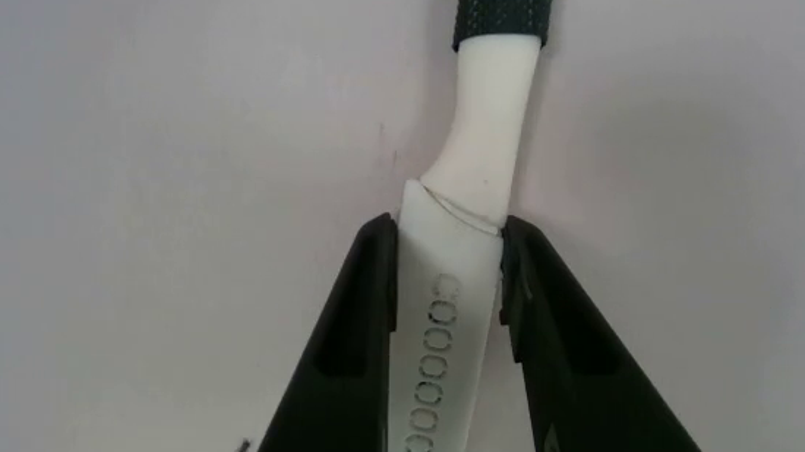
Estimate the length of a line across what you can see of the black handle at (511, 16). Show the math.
Real size: about 2.2 cm
Endpoints: (457, 16), (549, 16)
Size in the image = 549 - 457 = 92 px
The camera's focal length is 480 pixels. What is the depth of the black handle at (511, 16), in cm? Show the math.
Distance = focal length * real size / size in the image = 480 * 2.2 / 92 = 11.5 cm
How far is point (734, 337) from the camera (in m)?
0.135
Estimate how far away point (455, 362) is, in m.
0.127
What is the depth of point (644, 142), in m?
0.123
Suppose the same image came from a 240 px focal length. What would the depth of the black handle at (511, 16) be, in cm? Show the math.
Distance = focal length * real size / size in the image = 240 * 2.2 / 92 = 5.7 cm
